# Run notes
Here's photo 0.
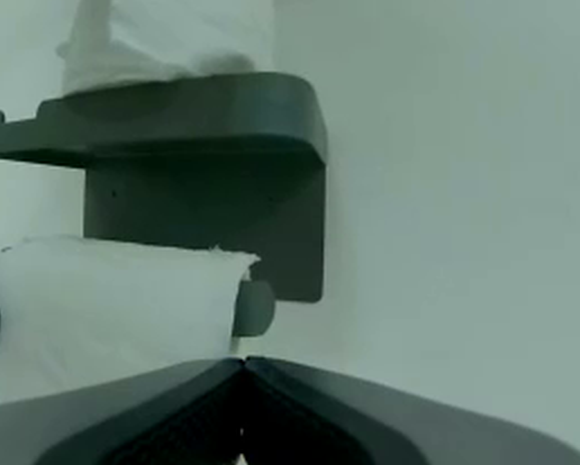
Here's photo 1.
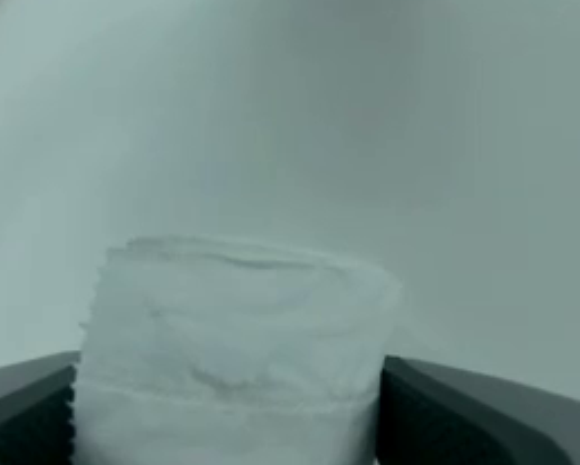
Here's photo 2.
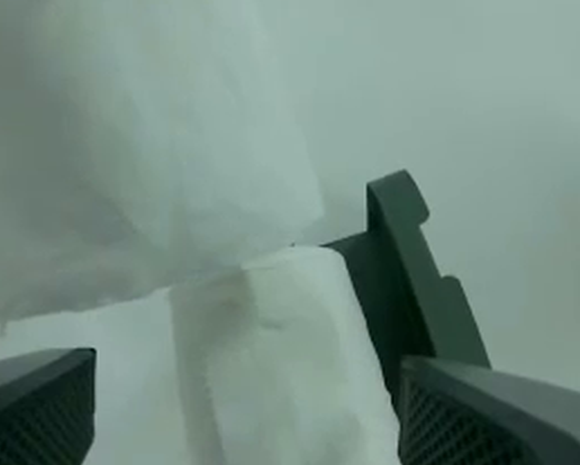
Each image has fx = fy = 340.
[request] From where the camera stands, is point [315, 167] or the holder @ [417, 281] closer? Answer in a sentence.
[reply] Looking at point [315, 167] and the holder @ [417, 281], the camera sits closer to the holder @ [417, 281].
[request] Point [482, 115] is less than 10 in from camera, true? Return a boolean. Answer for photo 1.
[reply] True
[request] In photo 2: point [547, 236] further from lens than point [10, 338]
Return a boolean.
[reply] False
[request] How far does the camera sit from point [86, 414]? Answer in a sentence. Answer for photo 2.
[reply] Point [86, 414] appears at a camera distance of 2.6 in.
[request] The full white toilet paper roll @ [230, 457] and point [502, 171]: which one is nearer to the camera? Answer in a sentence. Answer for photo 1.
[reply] Between the full white toilet paper roll @ [230, 457] and point [502, 171], the one more in the foreground is the full white toilet paper roll @ [230, 457].
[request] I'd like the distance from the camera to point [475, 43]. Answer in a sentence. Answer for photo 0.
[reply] The camera sees point [475, 43] at a depth of 6.6 in.
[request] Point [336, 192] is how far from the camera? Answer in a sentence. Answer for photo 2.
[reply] The camera is separated from point [336, 192] by 10.4 in.
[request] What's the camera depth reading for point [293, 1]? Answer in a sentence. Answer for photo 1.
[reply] The depth of point [293, 1] is 7.6 in.
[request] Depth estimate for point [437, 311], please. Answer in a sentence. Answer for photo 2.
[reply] The depth at point [437, 311] is 5.5 in.
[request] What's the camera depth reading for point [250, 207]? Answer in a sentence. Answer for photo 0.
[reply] Relative to the camera, point [250, 207] sits at a depth of 7.6 in.
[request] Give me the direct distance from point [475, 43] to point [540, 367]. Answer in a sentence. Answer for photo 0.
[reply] The straight-line distance between point [475, 43] and point [540, 367] is 7.4 in.
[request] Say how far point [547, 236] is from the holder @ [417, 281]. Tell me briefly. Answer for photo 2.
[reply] Straight-line distance, point [547, 236] to the holder @ [417, 281]: 5.9 in.
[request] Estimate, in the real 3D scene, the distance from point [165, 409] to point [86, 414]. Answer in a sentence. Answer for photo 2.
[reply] Measured in 3D, the distance from point [165, 409] to point [86, 414] is 7.9 in.
